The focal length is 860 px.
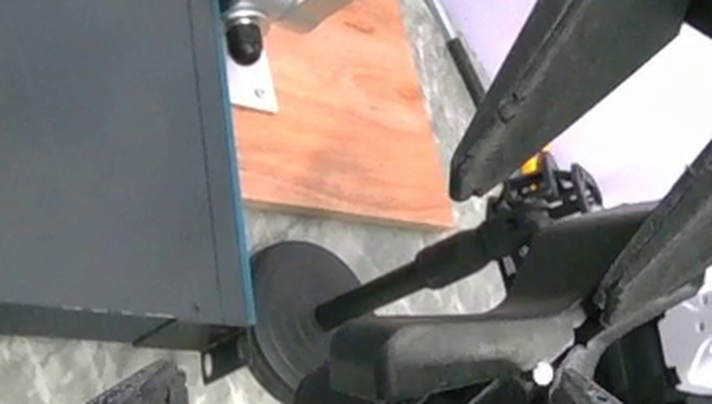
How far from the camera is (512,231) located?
1.409 feet

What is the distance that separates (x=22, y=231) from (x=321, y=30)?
0.34 m

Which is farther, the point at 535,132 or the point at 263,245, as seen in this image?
the point at 263,245

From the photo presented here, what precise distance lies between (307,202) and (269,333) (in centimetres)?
10.6

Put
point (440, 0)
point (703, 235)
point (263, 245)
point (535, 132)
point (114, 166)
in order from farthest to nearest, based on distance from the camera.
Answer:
point (440, 0) > point (263, 245) > point (114, 166) > point (535, 132) > point (703, 235)

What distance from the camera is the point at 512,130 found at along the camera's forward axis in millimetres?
161

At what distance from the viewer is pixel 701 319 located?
0.56m

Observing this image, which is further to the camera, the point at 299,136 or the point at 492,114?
the point at 299,136

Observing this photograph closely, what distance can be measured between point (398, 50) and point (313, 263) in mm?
250

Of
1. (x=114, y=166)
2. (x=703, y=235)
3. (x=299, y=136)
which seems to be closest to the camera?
(x=703, y=235)

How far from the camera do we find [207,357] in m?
0.47

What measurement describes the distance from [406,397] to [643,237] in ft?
0.16

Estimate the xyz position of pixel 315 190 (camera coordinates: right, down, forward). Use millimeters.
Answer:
(-26, -7, 582)

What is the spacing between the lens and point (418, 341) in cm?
13.9

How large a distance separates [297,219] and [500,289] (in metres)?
0.23

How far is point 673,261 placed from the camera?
144mm

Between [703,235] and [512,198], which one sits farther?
[512,198]

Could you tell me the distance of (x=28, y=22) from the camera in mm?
417

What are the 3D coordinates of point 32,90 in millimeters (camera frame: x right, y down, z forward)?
(-146, -50, 403)

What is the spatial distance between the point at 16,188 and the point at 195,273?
0.09 meters

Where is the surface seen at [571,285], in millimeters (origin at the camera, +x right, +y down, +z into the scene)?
(41, 16, 160)

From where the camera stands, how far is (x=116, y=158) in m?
0.42

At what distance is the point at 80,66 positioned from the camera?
0.43m
